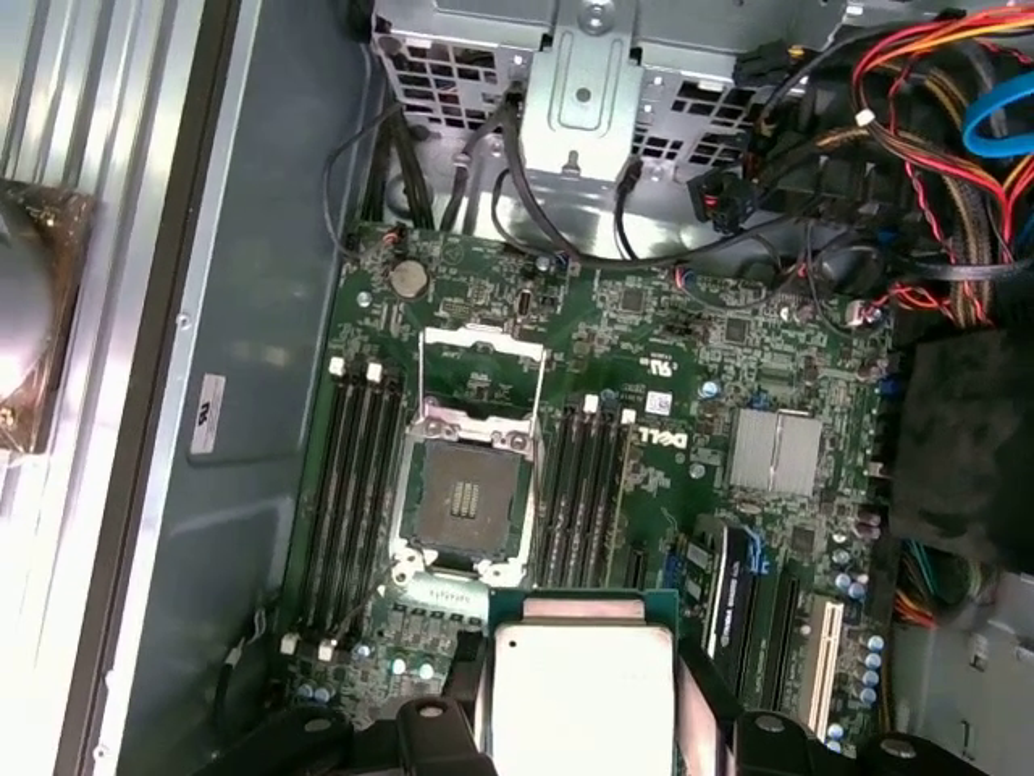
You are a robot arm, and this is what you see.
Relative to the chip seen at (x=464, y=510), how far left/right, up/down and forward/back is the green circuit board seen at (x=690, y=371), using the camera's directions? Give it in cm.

12.3 right, 7.5 up and 0.4 forward

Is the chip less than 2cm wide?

No

